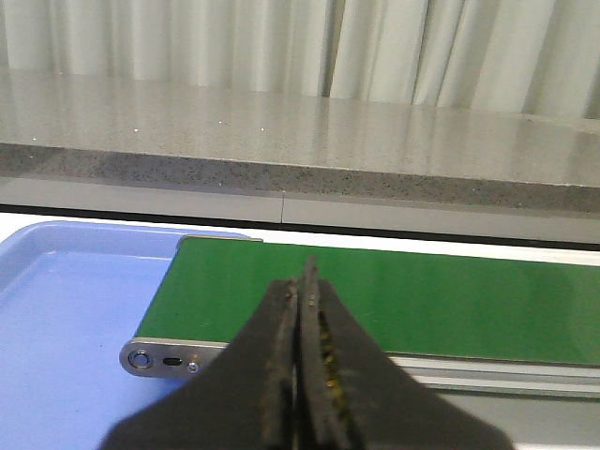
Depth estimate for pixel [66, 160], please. Close to 23.1 in.
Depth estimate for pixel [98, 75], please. Close to 45.7 in.
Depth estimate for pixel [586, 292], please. Close to 15.9 in.
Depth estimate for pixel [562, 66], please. Close to 47.0 in.
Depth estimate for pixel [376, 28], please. Close to 44.1 in.
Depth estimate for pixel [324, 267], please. Close to 16.0 in.
